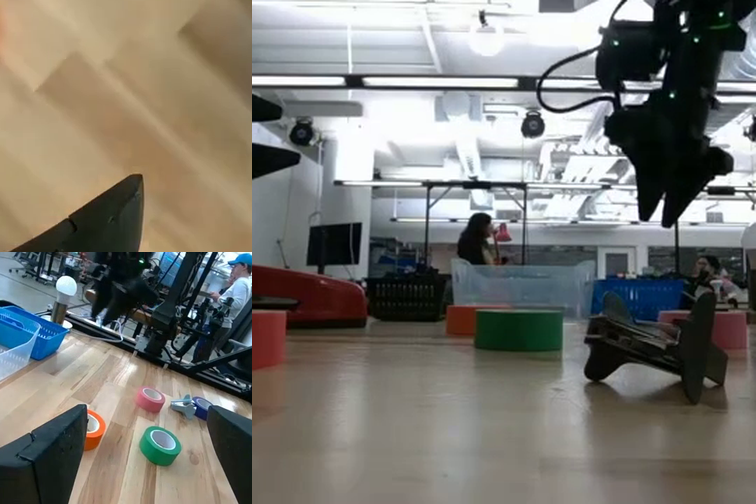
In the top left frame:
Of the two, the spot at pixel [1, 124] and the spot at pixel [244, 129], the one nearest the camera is the spot at pixel [244, 129].
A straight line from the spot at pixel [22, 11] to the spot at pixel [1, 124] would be 7.9 cm long.
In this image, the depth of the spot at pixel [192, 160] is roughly 22.6 cm.
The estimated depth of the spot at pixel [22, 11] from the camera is 24.3 cm.
